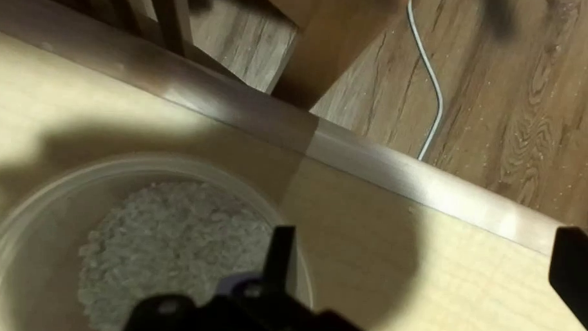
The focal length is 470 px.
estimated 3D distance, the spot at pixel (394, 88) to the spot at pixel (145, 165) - 36.1 inches.
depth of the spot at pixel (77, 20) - 10.0 inches.
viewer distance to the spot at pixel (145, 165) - 8.9 inches.
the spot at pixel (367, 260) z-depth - 11.2 inches.
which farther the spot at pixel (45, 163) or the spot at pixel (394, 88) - The spot at pixel (394, 88).
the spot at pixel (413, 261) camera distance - 11.4 inches.
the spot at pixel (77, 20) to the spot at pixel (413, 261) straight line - 9.1 inches.
